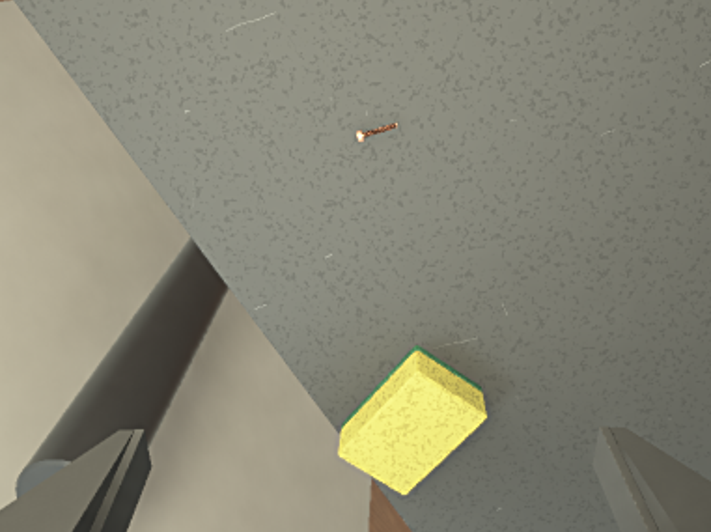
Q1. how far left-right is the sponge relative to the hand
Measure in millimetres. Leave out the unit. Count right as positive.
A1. 35

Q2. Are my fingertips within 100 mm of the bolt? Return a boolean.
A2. false

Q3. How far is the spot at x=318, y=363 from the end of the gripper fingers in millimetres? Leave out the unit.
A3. 344

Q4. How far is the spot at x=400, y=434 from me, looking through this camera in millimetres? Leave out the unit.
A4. 461

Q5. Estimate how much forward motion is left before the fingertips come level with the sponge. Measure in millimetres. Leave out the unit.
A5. 237

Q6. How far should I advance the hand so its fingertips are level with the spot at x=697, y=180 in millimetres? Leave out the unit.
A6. 266

